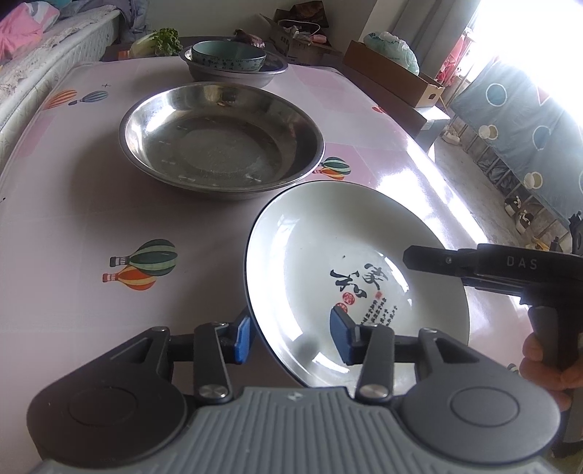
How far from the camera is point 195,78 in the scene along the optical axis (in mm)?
331

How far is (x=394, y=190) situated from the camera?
0.311 metres

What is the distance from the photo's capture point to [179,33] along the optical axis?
4.092 ft

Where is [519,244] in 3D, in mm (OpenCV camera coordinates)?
(1666, -39, 1490)

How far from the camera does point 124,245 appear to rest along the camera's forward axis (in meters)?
0.174

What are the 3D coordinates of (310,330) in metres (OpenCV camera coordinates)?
(0.010, 0.049, 0.159)

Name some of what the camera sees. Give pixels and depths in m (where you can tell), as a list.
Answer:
- smaller steel basin (237, 76): 0.306 m
- teal bowl (229, 55)
- large steel basin (222, 139): 0.268 m
- white plate (339, 255): 0.199 m
- table (73, 219): 0.168 m

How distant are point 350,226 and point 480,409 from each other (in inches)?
6.93

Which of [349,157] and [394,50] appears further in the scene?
[394,50]

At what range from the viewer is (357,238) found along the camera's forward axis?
21.1 centimetres

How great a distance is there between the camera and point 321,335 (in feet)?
0.524

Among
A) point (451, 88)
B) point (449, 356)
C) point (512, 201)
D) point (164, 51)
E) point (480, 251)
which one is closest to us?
point (449, 356)

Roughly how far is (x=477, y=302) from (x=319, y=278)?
20.6 cm

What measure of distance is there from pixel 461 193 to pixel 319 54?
4.200ft

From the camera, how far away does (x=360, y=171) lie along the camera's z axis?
1.030 ft

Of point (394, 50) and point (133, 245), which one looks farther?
point (394, 50)

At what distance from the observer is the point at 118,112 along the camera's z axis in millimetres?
259

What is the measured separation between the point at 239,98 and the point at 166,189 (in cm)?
15.1
